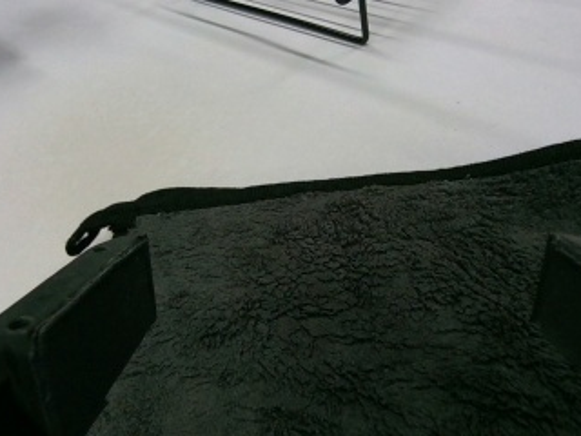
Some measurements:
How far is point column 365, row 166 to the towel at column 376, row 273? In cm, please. About 6.9 cm.
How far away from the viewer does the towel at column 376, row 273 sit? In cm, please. The camera is 13.7 cm from the towel at column 376, row 273.
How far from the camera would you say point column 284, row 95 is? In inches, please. 9.4 in or so.
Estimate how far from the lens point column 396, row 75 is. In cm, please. Roughly 22.5 cm from the viewpoint.
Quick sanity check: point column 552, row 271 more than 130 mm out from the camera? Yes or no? no
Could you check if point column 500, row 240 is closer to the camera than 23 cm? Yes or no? yes
